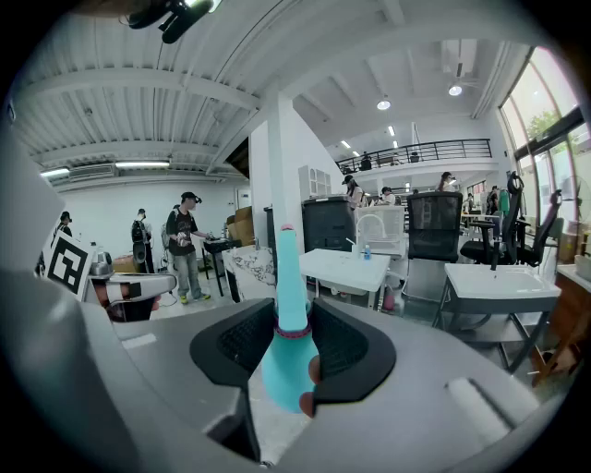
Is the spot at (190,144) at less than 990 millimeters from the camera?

no

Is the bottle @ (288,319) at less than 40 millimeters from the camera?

no

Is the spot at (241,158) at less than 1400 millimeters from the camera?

no

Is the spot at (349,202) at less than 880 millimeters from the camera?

no

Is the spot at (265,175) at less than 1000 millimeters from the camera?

no

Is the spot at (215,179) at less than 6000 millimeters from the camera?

yes

